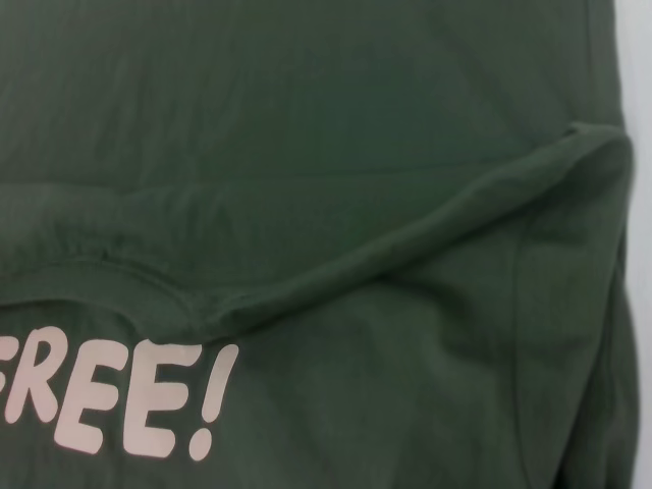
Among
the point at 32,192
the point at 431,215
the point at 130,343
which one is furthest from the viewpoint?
the point at 32,192

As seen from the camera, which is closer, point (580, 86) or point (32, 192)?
point (580, 86)

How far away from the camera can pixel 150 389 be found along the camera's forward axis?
0.294 m

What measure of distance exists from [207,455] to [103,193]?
17.3 cm

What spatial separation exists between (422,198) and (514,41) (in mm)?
88

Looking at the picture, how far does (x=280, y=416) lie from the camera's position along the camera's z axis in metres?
0.262

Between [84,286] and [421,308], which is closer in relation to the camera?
[421,308]

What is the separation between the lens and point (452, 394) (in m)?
0.237

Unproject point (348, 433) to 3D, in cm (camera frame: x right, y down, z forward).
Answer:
(0.7, 7.5, 24.7)

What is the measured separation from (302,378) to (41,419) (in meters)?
0.147

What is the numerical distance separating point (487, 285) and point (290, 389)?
0.094m

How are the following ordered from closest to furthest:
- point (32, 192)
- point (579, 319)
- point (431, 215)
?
point (579, 319) < point (431, 215) < point (32, 192)

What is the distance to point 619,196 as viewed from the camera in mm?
243

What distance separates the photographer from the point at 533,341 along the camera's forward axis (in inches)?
9.25

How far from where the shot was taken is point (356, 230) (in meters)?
0.283

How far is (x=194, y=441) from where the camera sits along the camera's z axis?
274mm

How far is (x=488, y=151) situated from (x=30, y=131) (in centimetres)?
30.7

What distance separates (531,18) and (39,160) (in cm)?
30.5

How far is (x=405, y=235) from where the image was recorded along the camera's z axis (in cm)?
26.6

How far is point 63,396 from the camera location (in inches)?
12.40

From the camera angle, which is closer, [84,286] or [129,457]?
[129,457]

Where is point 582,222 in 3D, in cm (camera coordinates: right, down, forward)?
(9.8, -0.9, 24.4)

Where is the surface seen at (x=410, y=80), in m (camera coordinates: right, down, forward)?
(0.038, -0.082, 0.306)
